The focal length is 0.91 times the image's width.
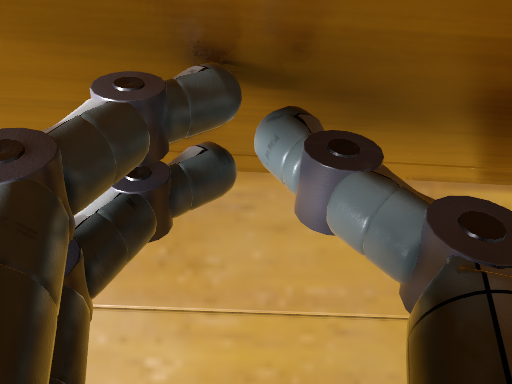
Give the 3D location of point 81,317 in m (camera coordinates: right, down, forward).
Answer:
(-0.031, 0.023, 0.084)

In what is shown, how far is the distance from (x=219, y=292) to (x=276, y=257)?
46 mm

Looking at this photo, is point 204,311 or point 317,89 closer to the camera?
point 317,89

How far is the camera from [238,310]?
318 mm

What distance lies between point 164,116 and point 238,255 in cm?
23.0

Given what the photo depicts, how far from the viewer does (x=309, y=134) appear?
0.111 meters

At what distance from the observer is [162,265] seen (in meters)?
0.320

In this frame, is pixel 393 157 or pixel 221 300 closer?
pixel 393 157

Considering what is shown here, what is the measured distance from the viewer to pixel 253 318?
1.045 feet

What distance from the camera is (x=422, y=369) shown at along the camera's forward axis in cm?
6.6

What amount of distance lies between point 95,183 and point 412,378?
6.2 centimetres

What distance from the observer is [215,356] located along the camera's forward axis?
313mm

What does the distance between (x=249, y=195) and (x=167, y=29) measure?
23.0 cm

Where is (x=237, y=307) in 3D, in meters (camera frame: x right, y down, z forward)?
(-0.013, 0.079, 0.319)

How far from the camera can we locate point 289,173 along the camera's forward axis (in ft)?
0.366

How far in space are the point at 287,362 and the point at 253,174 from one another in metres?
0.131

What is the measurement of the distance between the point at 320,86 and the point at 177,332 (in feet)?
0.756

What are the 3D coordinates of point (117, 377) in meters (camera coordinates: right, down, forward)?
(-0.091, 0.122, 0.307)

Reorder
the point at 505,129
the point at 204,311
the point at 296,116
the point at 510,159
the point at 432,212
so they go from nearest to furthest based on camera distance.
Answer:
the point at 432,212 < the point at 296,116 < the point at 505,129 < the point at 510,159 < the point at 204,311

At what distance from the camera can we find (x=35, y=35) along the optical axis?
0.110 metres

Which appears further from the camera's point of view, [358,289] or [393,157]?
[358,289]

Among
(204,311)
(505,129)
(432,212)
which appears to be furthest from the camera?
(204,311)

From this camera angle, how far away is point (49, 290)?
6.1cm
